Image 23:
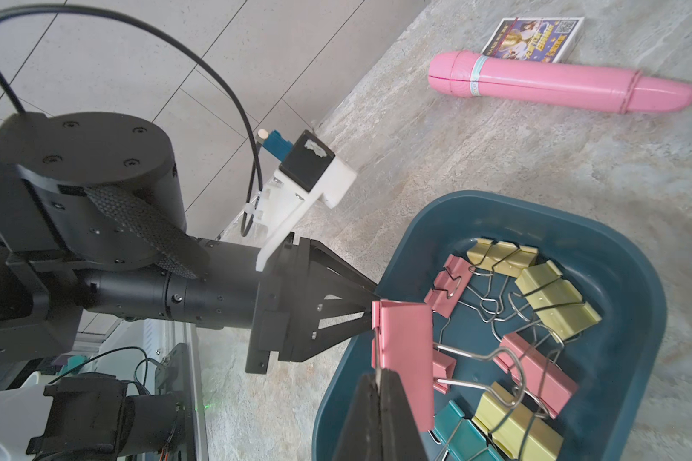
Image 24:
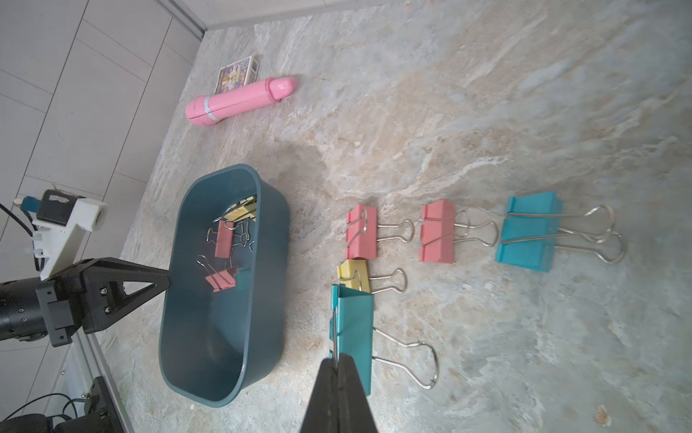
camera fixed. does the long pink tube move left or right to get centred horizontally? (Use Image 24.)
right
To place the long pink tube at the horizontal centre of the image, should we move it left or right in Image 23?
left
